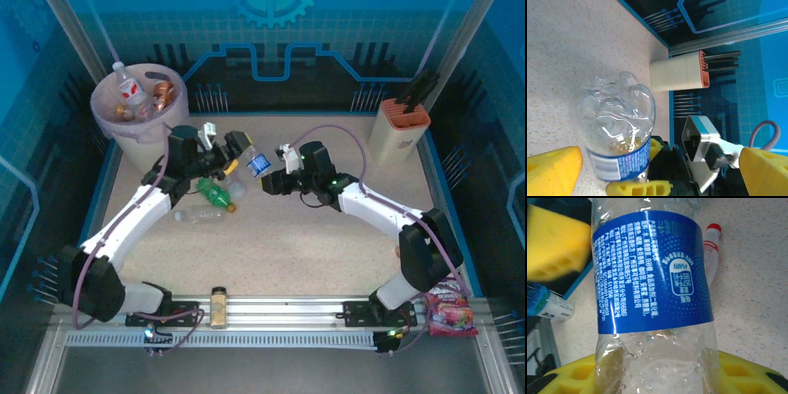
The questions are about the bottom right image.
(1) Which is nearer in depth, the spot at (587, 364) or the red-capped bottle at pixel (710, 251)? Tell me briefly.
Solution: The spot at (587, 364) is closest.
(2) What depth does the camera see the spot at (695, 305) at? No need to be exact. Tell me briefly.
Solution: 6 cm from the camera.
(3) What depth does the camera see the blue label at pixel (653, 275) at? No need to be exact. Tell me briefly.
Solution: Its depth is about 6 cm.
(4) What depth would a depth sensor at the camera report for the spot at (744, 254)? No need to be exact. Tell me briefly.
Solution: Maybe 29 cm.
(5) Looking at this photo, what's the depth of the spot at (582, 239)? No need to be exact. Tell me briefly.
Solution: Roughly 11 cm.
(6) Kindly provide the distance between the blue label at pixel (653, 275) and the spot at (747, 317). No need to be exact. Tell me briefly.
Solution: Roughly 24 cm in a straight line.
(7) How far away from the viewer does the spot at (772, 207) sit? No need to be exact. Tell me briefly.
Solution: The depth is 30 cm.
